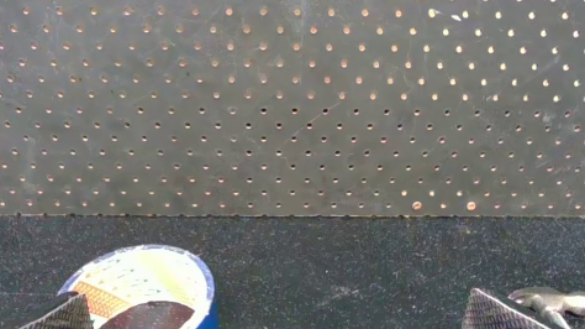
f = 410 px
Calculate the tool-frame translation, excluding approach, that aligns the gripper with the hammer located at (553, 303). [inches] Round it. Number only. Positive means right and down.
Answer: [7, 5]
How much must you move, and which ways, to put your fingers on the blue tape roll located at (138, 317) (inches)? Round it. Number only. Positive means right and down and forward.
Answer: [-4, 6, 5]
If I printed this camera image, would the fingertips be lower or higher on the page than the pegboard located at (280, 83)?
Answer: lower
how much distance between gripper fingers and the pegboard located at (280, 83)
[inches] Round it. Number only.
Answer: 10
